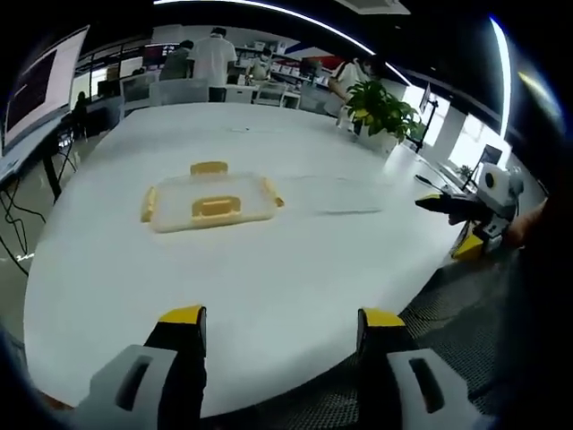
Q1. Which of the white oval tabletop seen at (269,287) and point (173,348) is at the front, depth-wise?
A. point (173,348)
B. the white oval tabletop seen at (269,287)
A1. A

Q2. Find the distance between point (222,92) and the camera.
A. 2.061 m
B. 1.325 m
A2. A

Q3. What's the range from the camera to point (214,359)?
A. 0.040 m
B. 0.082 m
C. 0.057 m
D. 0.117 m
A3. D

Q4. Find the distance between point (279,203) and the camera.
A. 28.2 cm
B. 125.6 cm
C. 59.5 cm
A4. A

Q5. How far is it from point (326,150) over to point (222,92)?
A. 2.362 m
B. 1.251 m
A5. A

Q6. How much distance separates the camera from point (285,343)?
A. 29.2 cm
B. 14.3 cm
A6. B

